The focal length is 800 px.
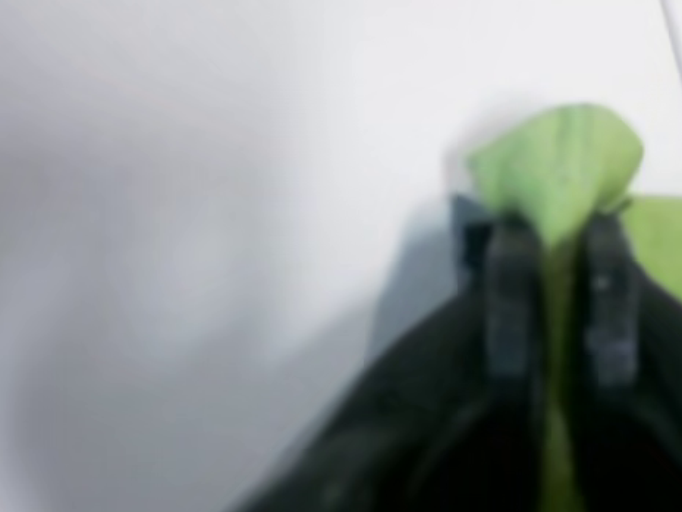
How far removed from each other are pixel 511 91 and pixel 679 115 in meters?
0.029

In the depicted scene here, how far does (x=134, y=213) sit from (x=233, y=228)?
0.041ft

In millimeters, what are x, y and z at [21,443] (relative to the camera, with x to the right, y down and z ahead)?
(-39, 25, 115)

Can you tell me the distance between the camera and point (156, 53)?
0.404 ft

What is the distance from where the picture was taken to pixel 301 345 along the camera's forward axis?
11.8cm

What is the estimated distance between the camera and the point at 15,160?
0.395ft

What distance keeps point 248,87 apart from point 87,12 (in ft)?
0.073

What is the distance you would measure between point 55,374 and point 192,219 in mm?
27

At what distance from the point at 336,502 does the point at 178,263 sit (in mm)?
56

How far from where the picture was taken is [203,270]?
0.390ft

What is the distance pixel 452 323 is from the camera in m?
0.094

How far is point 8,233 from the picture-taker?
4.69 inches

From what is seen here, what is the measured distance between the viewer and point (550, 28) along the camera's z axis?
0.414 feet

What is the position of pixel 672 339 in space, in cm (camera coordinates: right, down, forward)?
(3.6, 0.9, 8.2)

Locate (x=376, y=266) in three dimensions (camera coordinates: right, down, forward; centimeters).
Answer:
(0.6, 0.2, 12.0)

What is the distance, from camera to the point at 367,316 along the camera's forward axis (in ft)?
0.391

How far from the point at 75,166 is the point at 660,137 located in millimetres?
86

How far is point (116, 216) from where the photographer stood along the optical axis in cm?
12.0
